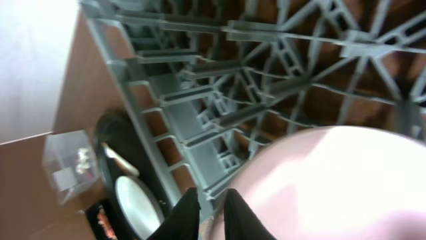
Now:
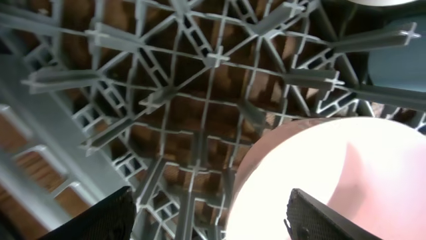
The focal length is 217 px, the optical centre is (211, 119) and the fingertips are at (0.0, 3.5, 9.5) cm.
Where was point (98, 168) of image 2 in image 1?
[205, 157]
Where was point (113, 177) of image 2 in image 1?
[216, 166]
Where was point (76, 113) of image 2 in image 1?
[200, 114]
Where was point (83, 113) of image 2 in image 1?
[203, 115]
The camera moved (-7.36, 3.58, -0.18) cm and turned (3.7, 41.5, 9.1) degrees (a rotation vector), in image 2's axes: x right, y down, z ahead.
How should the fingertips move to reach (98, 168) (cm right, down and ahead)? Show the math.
Same point in image 1: (205, 157)
Lens distortion: small
Without the rotation = (205, 157) rotated by (-3.7, -41.5, -9.1) degrees = (19, 205)
Parallax in x = 19 - 98 = -79 px
Pixels from centre = 19 - 211 = -192 px
Depth = (focal length * move right - pixels from centre * move ahead) / parallax = (217 * (-7.36) - (-192) * (-0.18)) / (-79) = (-1597.12 - 34.56) / (-79) = -1631.68 / (-79) = 20.7 cm
Right of the camera = (x - centre x) * depth / focal length = (98 - 211) * 20.7 / 217 = -10.8 cm
Down from the camera = (y - centre y) * depth / focal length = (168 - 119) * 20.7 / 217 = 4.7 cm
Offset = (right, down, depth) - fingertips = (-10.8, 4.7, 20.7) - (0.0, 3.5, 9.5) = (-10.8, 1.2, 11.2) cm
Between the fingers? no
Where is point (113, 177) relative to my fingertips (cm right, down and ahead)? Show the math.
Same point in image 1: (216, 166)
Lens distortion: small
Without the rotation = (216, 166) rotated by (-3.7, -41.5, -9.1) degrees = (40, 211)
Parallax in x = 40 - 113 = -73 px
Pixels from centre = 40 - 211 = -171 px
Depth = (focal length * move right - pixels from centre * move ahead) / parallax = (217 * (-7.36) - (-171) * (-0.18)) / (-73) = (-1597.12 - 30.78) / (-73) = -1627.9 / (-73) = 22.3 cm
Right of the camera = (x - centre x) * depth / focal length = (113 - 211) * 22.3 / 217 = -10.1 cm
Down from the camera = (y - centre y) * depth / focal length = (177 - 119) * 22.3 / 217 = 6.0 cm
Offset = (right, down, depth) - fingertips = (-10.1, 6.0, 22.3) - (0.0, 3.5, 9.5) = (-10.1, 2.5, 12.8) cm
Between the fingers? no
